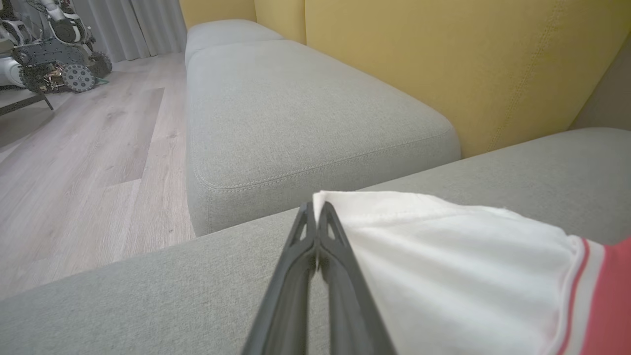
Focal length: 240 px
Would you say the surface at (52, 215) is behind the yellow backrest at (443, 64), depth-wise, from the camera's view? True or false?
=> True.
How far from the yellow backrest at (443, 64) is the surface at (562, 190) (centimeters)? No need to be exact. Say it as you would aloud.
=> Forty centimetres.
Camera-to-surface at (216, 99) range (centimeters)? No need to be exact. Say it as you would aloud.
=> Fifty-nine centimetres.
Compare the surface at (68, 290) with the surface at (368, 145): which one is closer to the camera?
=> The surface at (68, 290).
Tell me if the surface at (159, 207) is nearer to the camera than 50 centimetres. True or false?
=> False.
I'm checking: the surface at (562, 190) further than 10 centimetres from the camera? True or false?
=> True.
The surface at (90, 323) — depth (centimeters)? No need to be exact. Say it as you would aloud.
=> Nineteen centimetres.
how far apart the surface at (216, 99) and the surface at (368, 145)
Use centimeters. No need to be exact. Say it as you would aloud.
=> Forty centimetres.
